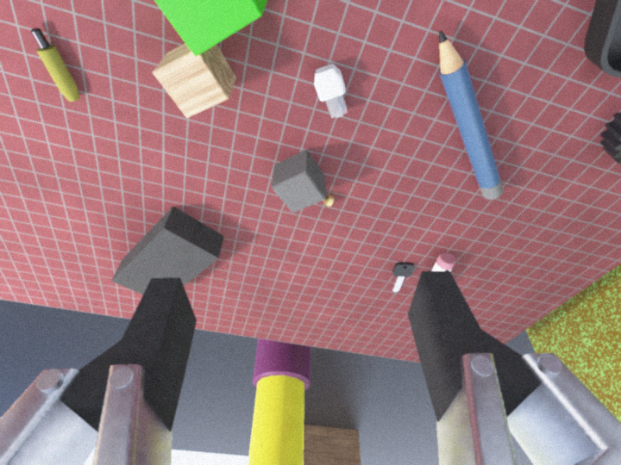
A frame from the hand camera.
Which one is deeper in the image, the marker seen at (x=468, y=119) or the key seen at (x=402, y=273)?
The key
Which one is deeper in the image, the block seen at (x=299, y=182) or the cube seen at (x=196, y=78)?
The block
Which one is deeper in the image, the bolt seen at (x=329, y=200) or the plug seen at (x=331, y=89)?
The bolt
Which one is deeper in the image, the surface at (x=84, y=151) or the surface at (x=44, y=331)?
The surface at (x=44, y=331)
Which one is deeper in the image, the surface at (x=238, y=273) or the surface at (x=518, y=75)?
The surface at (x=238, y=273)
Which one is deeper in the image, the surface at (x=76, y=296) or the surface at (x=171, y=227)?
The surface at (x=76, y=296)
Has the surface at (x=597, y=215) got more than 0.2 meters of space between it and the camera? Write 1 for yes and 0 for no.
1
How far off is the plug seen at (x=331, y=89) from the marker seen at (x=468, y=119)?
About 0.095 meters
